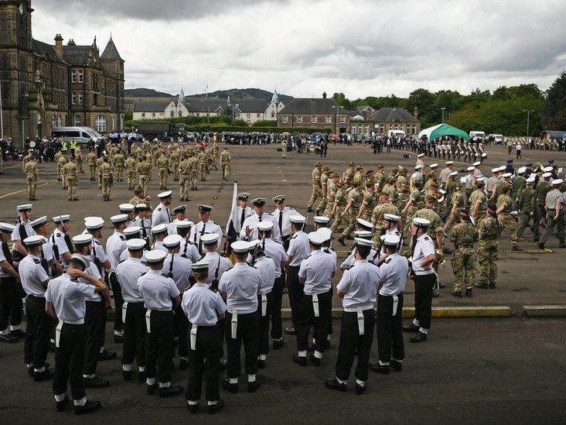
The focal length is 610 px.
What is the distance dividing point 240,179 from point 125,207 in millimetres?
24632

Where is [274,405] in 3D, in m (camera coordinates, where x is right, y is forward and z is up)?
(-0.11, 7.70, -2.42)

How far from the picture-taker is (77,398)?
7.35 meters

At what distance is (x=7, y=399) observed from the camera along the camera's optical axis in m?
7.70

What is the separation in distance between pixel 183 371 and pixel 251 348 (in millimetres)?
1327

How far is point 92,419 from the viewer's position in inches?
286

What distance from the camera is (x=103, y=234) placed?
18.7 metres

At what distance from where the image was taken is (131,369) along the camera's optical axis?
8.53 meters

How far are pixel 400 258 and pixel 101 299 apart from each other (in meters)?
4.19

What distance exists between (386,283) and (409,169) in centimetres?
3930

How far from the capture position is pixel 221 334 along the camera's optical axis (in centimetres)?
809

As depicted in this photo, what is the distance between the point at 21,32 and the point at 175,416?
3022 inches

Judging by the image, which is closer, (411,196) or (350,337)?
(350,337)

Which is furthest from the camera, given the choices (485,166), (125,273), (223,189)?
(485,166)

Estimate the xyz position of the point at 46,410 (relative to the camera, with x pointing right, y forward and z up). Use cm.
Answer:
(-291, 745, -244)

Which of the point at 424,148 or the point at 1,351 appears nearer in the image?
the point at 1,351

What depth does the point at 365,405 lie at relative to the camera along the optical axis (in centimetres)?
777

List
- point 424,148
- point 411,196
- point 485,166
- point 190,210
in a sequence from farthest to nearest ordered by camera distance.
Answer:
point 424,148 > point 485,166 > point 190,210 > point 411,196

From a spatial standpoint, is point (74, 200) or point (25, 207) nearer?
point (25, 207)

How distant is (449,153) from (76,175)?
122 feet

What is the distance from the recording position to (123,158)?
33570mm

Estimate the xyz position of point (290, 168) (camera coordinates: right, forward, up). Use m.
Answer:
(0.54, 45.32, 3.26)

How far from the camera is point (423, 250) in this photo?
32.5ft
